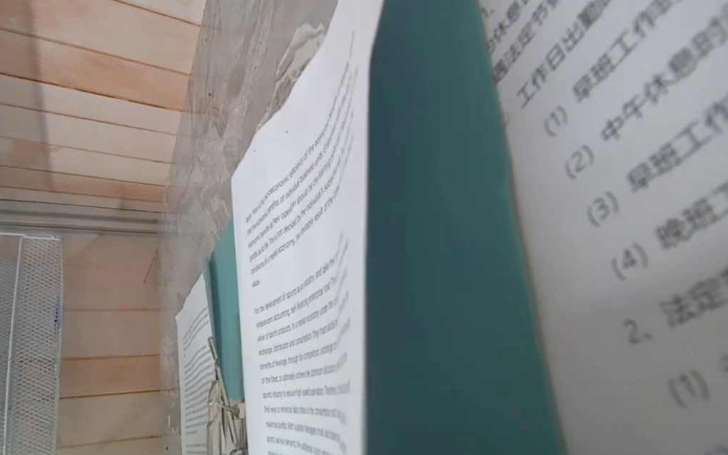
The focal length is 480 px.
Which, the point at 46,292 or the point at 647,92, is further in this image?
the point at 46,292

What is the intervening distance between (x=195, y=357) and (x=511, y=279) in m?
0.376

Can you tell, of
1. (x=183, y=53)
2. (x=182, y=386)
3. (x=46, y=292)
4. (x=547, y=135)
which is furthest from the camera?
(x=46, y=292)

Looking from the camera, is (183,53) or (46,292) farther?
(46,292)

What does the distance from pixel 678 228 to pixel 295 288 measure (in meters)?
0.149

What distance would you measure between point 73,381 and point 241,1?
636 mm

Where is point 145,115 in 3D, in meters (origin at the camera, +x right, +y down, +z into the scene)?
(-0.277, -0.128, 0.614)

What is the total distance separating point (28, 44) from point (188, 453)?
42.1cm

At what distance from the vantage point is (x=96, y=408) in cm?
70.2

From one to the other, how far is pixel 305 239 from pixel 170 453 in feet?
1.611

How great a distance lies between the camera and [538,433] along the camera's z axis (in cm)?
9.0

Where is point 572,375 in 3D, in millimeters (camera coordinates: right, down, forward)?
(37, 25, 85)

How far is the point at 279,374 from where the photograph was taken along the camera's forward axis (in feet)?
0.686

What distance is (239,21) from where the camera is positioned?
1.064 feet

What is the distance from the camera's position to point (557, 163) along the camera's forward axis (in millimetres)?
93

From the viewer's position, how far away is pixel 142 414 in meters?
0.727

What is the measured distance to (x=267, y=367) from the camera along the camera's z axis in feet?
0.734

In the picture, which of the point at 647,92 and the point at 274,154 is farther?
the point at 274,154

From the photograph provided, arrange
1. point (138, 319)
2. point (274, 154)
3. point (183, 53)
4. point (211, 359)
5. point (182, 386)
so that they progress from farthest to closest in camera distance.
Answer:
1. point (138, 319)
2. point (183, 53)
3. point (182, 386)
4. point (211, 359)
5. point (274, 154)

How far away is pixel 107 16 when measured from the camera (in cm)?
48.4

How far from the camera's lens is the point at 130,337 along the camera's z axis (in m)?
0.760

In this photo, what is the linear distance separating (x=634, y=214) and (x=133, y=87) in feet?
1.974

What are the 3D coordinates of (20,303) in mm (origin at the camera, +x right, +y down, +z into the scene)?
(-454, 96, 613)
